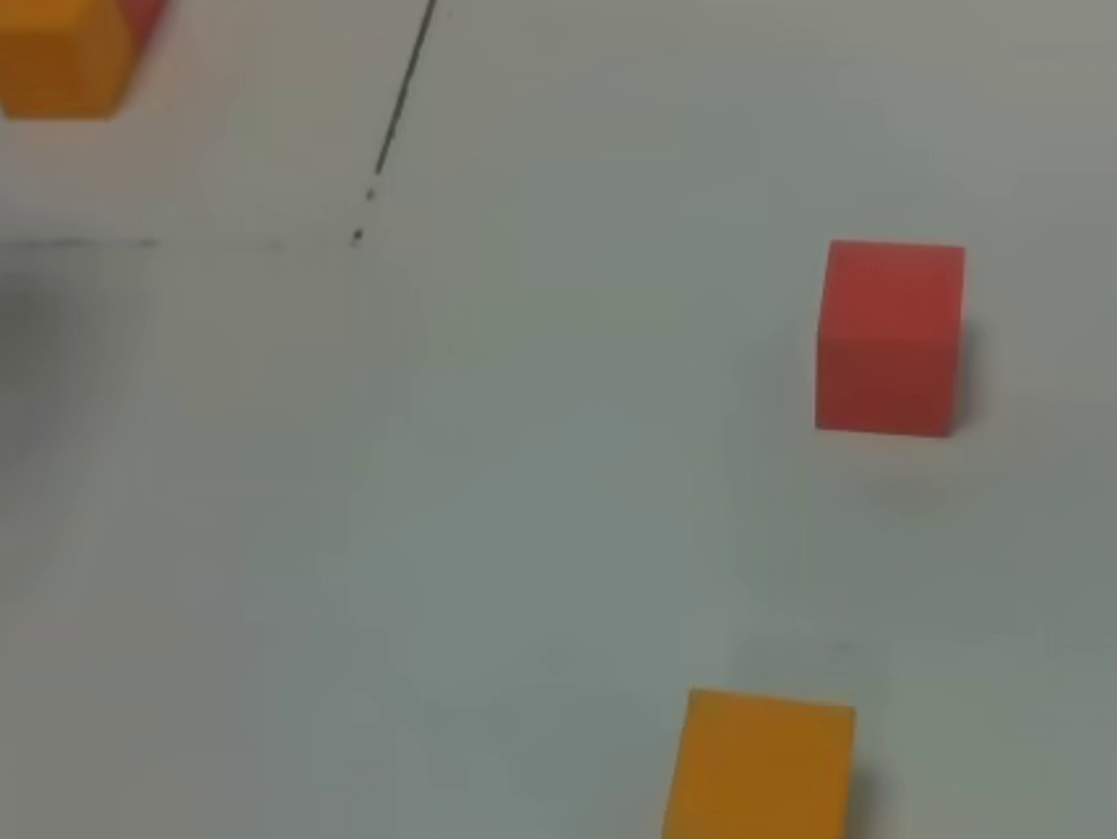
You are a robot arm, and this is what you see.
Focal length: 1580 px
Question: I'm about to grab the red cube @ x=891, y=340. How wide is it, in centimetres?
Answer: 4.0 cm

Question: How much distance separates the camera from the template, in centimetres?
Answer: 54.0 cm

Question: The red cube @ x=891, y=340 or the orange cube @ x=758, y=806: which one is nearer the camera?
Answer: the orange cube

